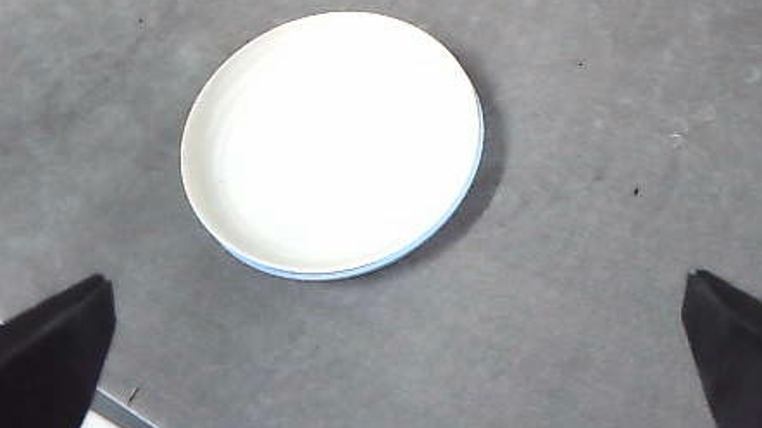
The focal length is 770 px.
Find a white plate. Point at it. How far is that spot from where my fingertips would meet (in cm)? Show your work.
Where the fingertips would meet: at (404, 298), depth ≈ 12.3 cm
White plate: at (333, 140), depth ≈ 53.9 cm
Ahead = object depth − fingertip depth = 53.9 − 12.3 = 41.6 cm
Right of the fingertips ≈ -4.6 cm
Down from the fingertips ≈ -0.9 cm
Total distance = √(ahead² + right² + down²) = √(41.6² + (-4.6)² + (-0.9)²) = 41.9 cm
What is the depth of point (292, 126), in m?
0.554
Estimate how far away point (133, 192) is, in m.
0.560
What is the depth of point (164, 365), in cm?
47.7
